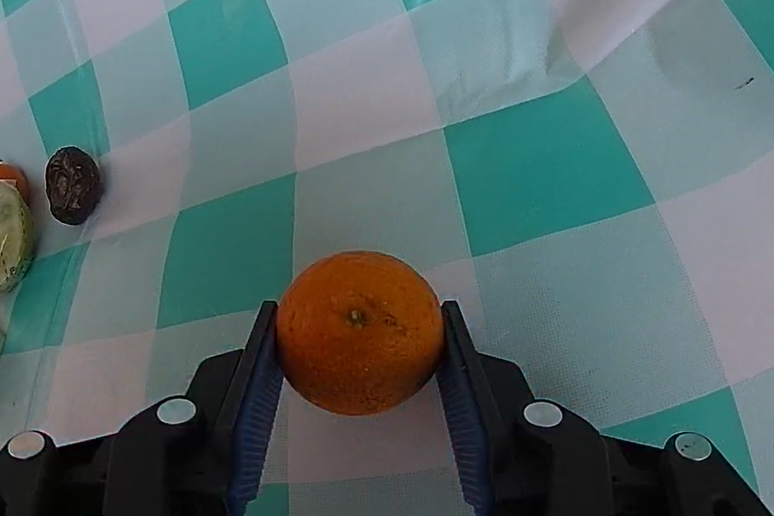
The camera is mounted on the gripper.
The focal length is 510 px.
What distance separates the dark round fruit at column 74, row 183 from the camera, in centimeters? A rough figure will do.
Roughly 22 cm.
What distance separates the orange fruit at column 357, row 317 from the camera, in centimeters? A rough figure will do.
Roughly 10 cm.
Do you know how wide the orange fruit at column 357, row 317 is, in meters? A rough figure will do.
Just about 0.03 m.
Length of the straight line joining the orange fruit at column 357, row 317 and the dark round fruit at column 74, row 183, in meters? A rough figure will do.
They're about 0.19 m apart.
